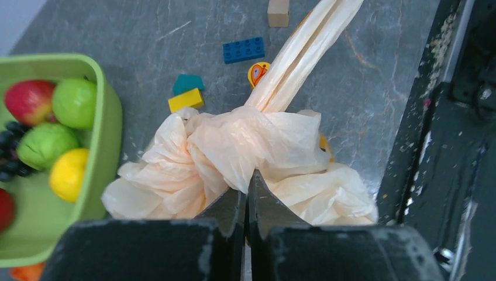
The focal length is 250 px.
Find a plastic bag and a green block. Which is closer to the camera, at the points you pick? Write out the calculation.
Plastic bag: at (207, 151), depth ≈ 12.9 cm
Green block: at (188, 82), depth ≈ 38.7 cm
Compare the depths: 12.9 < 38.7
Answer: plastic bag
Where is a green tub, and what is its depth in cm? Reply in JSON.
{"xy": [47, 215], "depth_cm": 37.7}
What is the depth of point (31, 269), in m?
0.344
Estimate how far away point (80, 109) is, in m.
0.344
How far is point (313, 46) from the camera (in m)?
0.149
